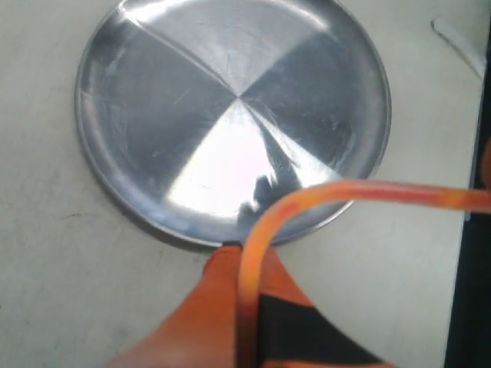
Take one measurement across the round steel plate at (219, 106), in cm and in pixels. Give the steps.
True span ≈ 25.0 cm
Edges: (77, 122), (389, 122)
Span in the image = 389 - 77 = 312 px
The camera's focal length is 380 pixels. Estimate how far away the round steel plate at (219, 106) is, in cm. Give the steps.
Depth = focal length * true span / span in the image = 380 * 25.0 / 312 = 30.4 cm
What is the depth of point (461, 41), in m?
0.359
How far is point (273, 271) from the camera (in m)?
0.095
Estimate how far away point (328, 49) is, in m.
0.342
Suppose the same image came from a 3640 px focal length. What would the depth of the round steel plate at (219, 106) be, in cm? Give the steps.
Depth = focal length * true span / span in the image = 3640 * 25.0 / 312 = 291.7 cm
